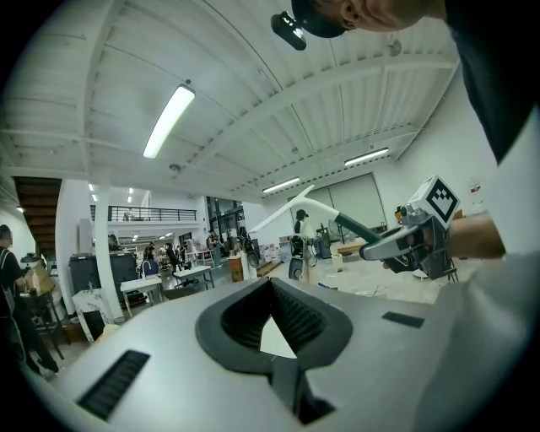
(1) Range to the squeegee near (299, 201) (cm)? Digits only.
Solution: 26
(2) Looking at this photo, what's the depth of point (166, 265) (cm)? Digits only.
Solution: 467
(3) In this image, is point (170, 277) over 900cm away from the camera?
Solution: Nope.
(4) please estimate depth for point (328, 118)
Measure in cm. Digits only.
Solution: 176
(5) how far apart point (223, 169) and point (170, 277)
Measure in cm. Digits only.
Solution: 428
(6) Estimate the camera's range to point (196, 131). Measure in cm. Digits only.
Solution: 156
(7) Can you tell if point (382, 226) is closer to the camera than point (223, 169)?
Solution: Nope.
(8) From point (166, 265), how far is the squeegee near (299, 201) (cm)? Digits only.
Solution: 684
